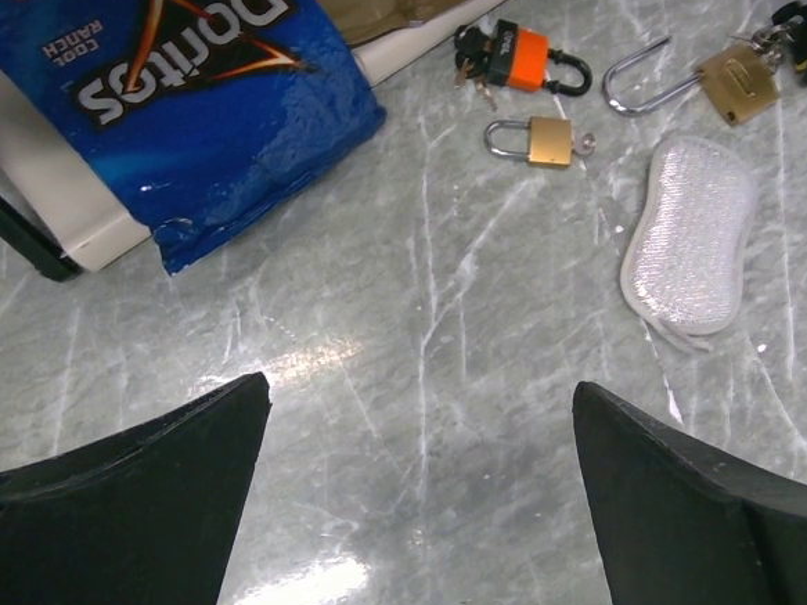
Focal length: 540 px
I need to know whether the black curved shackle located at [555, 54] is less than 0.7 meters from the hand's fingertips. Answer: yes
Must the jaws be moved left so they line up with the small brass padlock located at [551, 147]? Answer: no
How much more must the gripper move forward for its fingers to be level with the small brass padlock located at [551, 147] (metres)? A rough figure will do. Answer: about 0.28 meters
